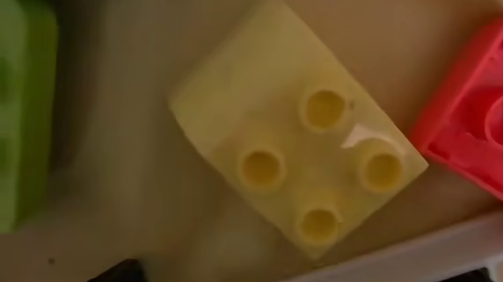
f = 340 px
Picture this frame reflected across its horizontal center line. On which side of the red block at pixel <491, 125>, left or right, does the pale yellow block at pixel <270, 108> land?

left

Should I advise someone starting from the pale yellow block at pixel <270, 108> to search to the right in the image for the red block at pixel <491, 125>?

yes

